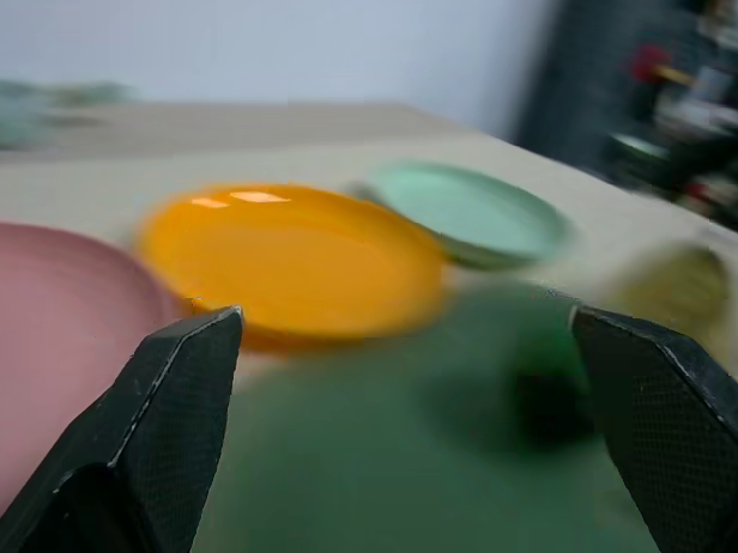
closer to camera: pixel <151, 307> or pixel <479, 218>?
(A) pixel <151, 307>
(B) pixel <479, 218>
A

I'd like the distance from the camera to pixel <599, 335>.
(A) 3.6 inches
(B) 1.0 inches
(C) 1.8 inches
(D) 6.9 inches
A

How far back from the lens is pixel <164, 344>?
(A) 1.8 inches
(B) 2.8 inches
B

From the camera's viewpoint, is pixel <16, 247> closer in than pixel <564, 230>?
(A) Yes
(B) No
A

What is the true 3D distance from pixel <151, 307> to pixel <564, 230>?
(A) 6.8 inches
(B) 14.1 inches
B

How far into the scene is pixel <701, 533>, counting from the camera?
(A) 5.3 inches
(B) 2.5 inches
(C) 1.2 inches
(D) 0.6 inches
B

